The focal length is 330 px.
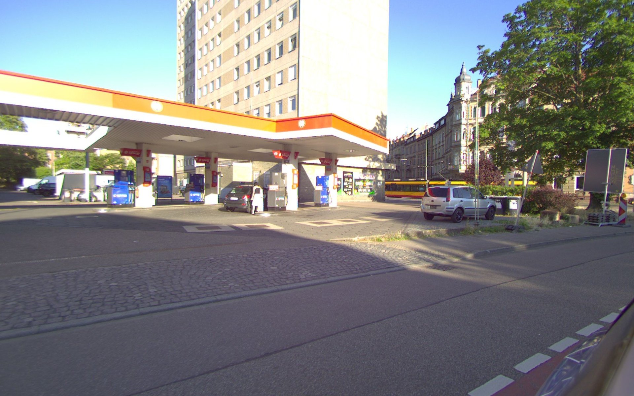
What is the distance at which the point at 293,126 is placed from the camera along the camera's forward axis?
1546 cm

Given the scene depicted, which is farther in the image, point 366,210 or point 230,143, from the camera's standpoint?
point 366,210

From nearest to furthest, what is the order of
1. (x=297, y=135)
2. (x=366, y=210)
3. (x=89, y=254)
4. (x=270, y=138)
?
(x=89, y=254) → (x=297, y=135) → (x=270, y=138) → (x=366, y=210)

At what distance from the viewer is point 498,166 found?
26727 mm

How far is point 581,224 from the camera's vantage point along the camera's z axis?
46.8ft

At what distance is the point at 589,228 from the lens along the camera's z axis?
43.2ft

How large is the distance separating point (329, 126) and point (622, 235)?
11825 mm

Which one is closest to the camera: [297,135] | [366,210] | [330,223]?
[330,223]

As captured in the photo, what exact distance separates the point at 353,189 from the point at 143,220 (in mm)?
24099

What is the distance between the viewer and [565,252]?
8.62 m

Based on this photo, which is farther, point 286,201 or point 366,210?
point 366,210

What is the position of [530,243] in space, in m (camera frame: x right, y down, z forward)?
(6.43, 1.40, 9.69)

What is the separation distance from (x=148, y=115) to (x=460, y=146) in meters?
56.8

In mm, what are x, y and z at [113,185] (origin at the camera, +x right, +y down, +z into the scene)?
(-10376, -414, 17065)

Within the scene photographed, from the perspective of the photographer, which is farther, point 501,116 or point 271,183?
point 501,116

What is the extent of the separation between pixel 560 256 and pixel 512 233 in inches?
131

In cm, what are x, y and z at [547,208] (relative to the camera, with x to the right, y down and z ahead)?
(1058, 62, 1478)

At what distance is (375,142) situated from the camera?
1906cm

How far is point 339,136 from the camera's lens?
15310 mm

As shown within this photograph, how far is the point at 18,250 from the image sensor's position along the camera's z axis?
7134 mm

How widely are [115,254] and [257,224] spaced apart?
228 inches

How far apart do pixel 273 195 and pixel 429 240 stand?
29.7 feet

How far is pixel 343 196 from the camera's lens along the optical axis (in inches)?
1311
